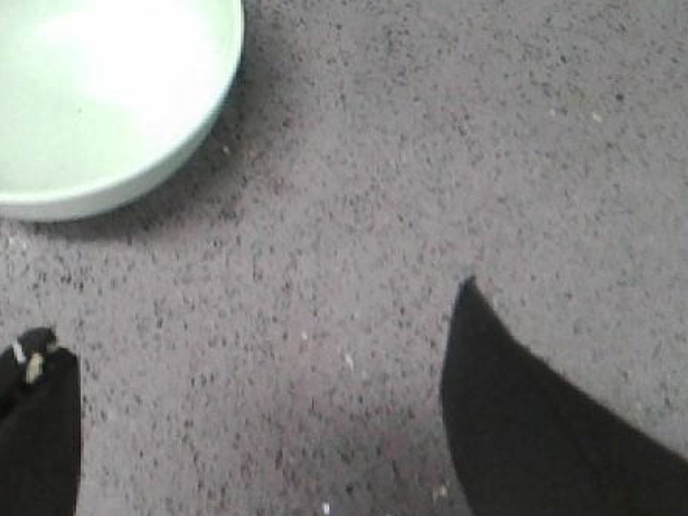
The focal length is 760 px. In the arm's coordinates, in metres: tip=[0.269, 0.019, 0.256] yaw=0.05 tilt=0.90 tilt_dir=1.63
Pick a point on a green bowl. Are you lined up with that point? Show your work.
Green bowl: pixel (44, 39)
Spot straight below the gripper: (270, 510)
Offset right in the image ≈ -0.089 m
Offset up in the image ≈ 0.184 m
Image right, in the arm's axes = (cos(yaw), sin(yaw)) = (cos(0.05), sin(0.05)) = (0.999, 0.050)
Image up, in the arm's axes = (-sin(yaw), cos(yaw)) = (-0.050, 0.999)
Move = offset right * image right + offset up * image up = -0.089 * (0.999, 0.050) + 0.184 * (-0.050, 0.999) = (-0.098, 0.179) m
New position = tip + move = (0.269, 0.019) + (-0.098, 0.179) = (0.171, 0.198) m
Distance to move = sqrt((-0.098)^2 + 0.179^2) = 0.204 m
Lined up (within 0.02 m)? 0.204 >= 0.02, so no
